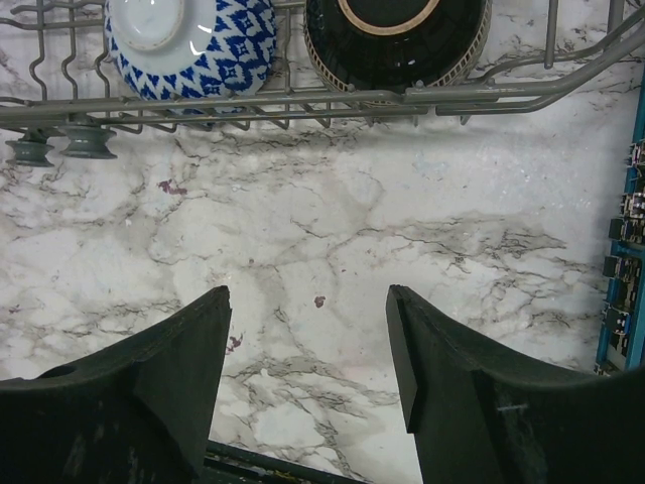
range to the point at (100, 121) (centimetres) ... 27.4
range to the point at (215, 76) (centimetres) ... 24.0
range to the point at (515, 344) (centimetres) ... 27.2
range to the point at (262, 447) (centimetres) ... 32.6
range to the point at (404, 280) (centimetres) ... 28.2
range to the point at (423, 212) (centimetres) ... 27.3
